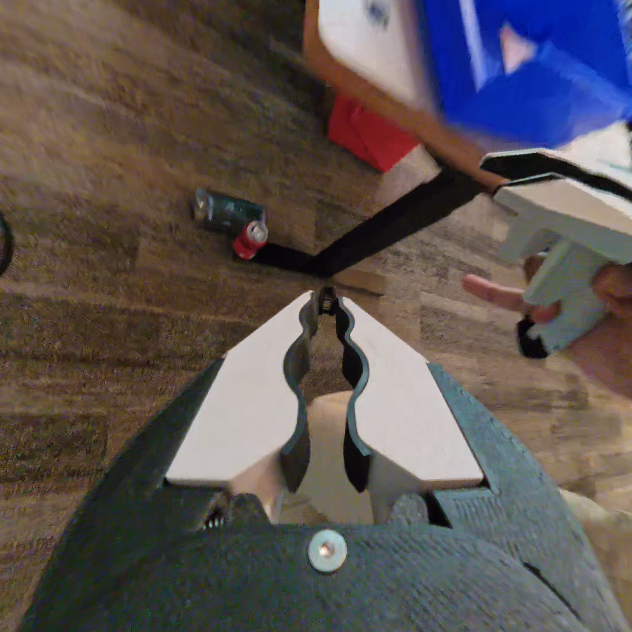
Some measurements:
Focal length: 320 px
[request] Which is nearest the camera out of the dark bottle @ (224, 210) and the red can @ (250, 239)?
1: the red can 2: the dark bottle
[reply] 1
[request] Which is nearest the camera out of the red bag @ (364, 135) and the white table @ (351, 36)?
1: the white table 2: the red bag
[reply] 1
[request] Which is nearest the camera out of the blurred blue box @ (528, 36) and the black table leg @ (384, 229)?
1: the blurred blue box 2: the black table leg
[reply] 1
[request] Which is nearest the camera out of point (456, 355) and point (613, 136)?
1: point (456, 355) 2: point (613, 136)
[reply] 2
